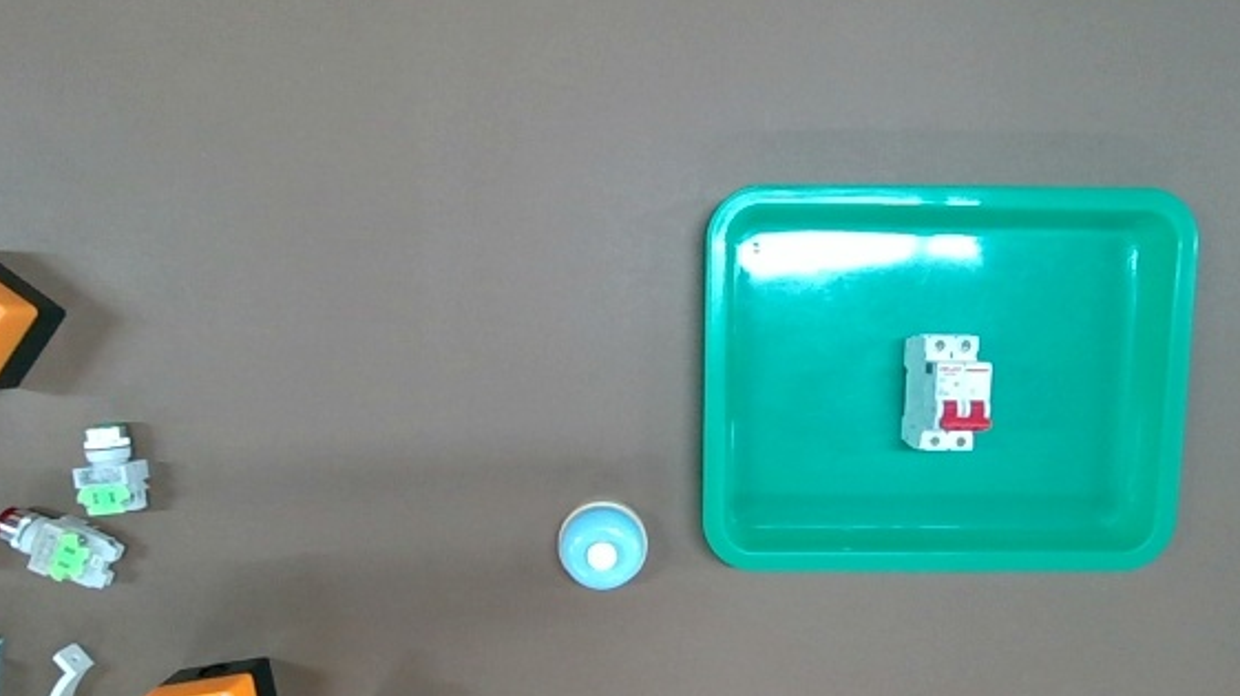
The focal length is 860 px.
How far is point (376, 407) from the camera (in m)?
0.613
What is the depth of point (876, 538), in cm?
61.0
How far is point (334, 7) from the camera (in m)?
0.577
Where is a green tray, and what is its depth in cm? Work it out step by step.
Position in the image: (1073, 277)
Edge pixels: (706, 378), (1185, 378)
Span in pixels = 1185 - 706 = 479 px
Real span: about 32.9 cm
Depth = focal length * real span / span in pixels = 860 * 32.9 / 479 = 59.1 cm
